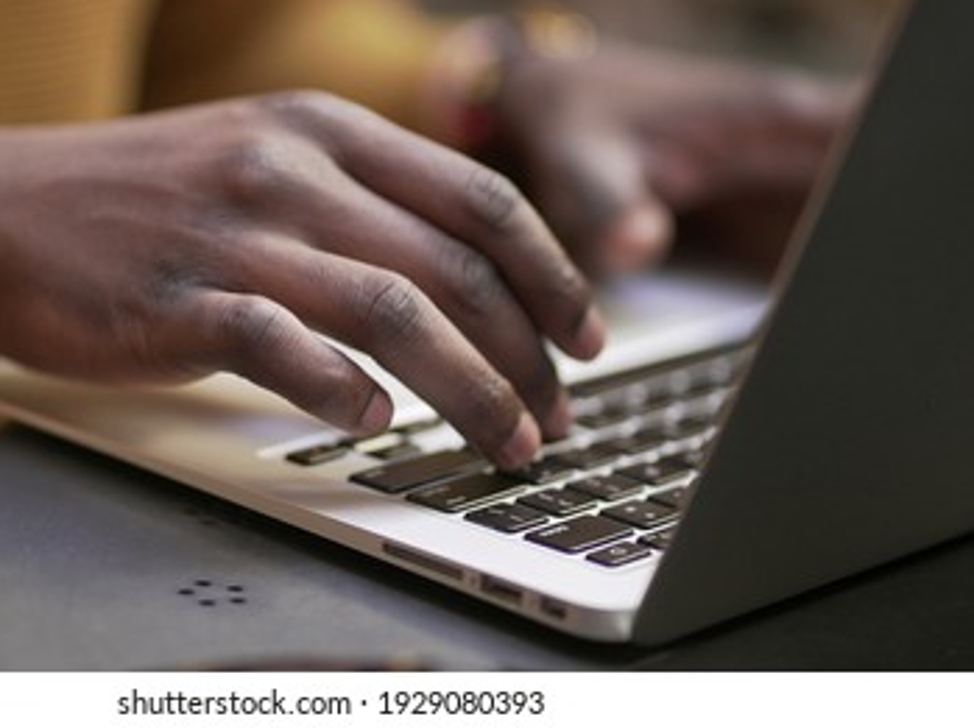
Checking: how far is the keyboard key @ x=417, y=469 from my camera right now?
It's about 0.582 m away.
